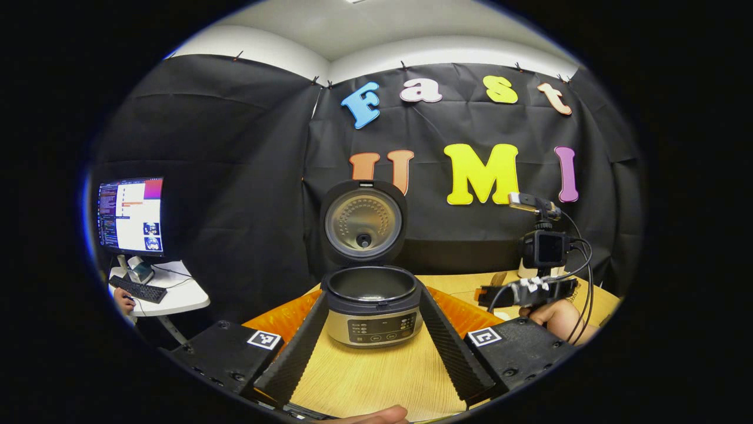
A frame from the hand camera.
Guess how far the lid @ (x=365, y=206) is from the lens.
44.3 centimetres or so.
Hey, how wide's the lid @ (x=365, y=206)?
Approximately 20.6 centimetres.
